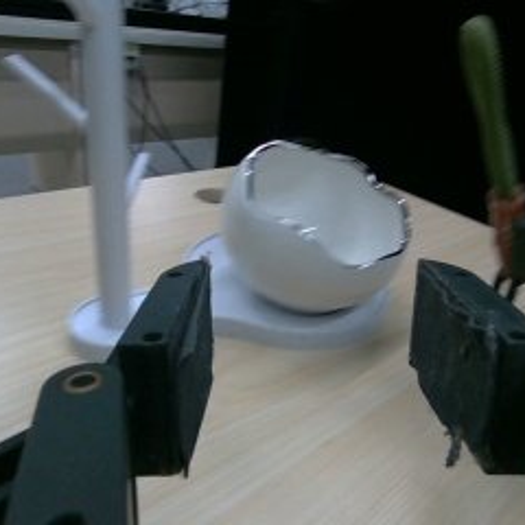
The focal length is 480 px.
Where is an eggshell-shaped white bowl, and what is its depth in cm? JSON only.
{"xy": [305, 246], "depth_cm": 28.4}
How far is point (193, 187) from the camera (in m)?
0.576
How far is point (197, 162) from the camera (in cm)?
195.4
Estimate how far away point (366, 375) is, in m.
0.312
